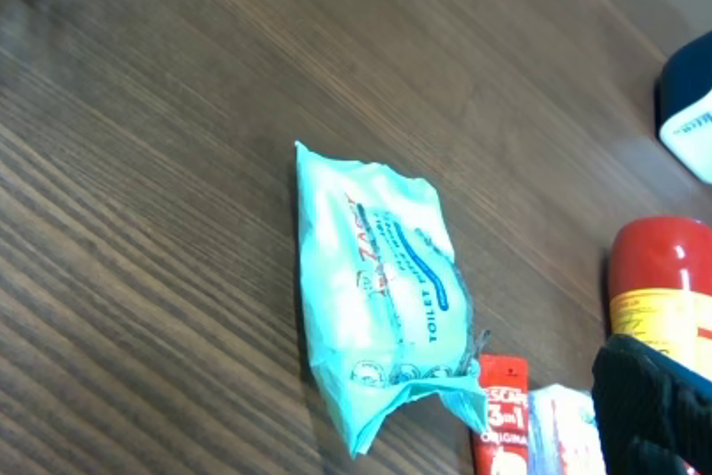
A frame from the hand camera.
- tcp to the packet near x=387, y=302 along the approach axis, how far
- 0.09 meters.
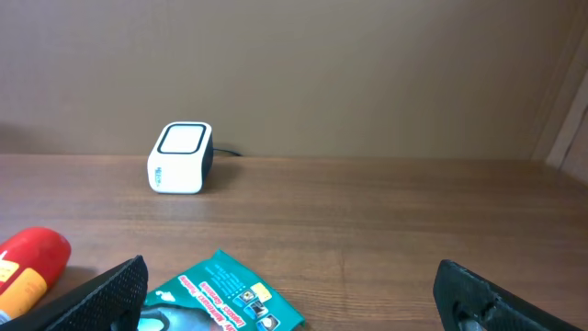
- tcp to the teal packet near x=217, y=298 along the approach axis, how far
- 0.13 meters.
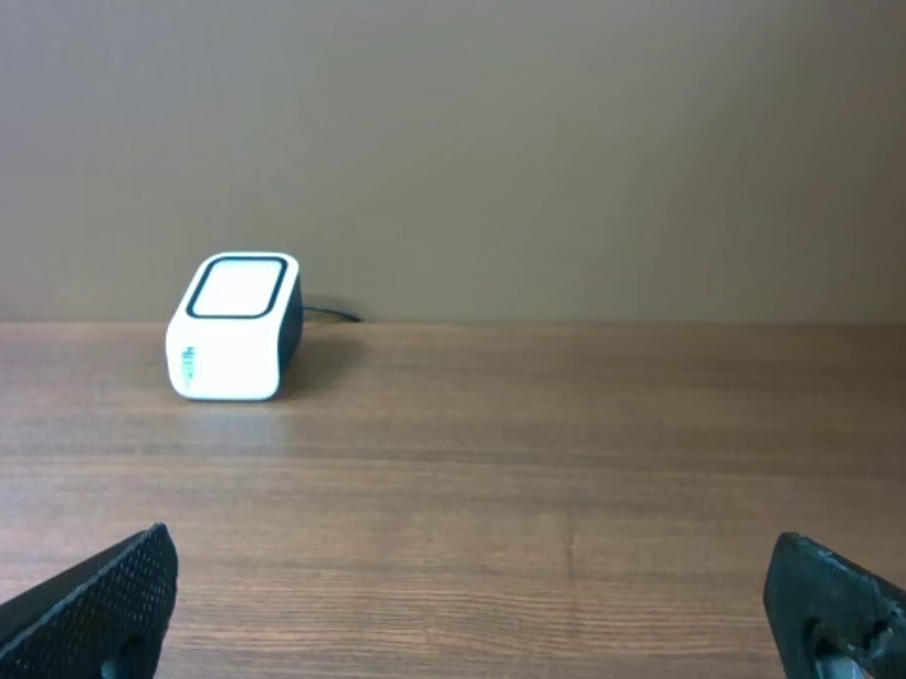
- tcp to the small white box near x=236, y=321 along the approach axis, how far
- 0.37 meters.
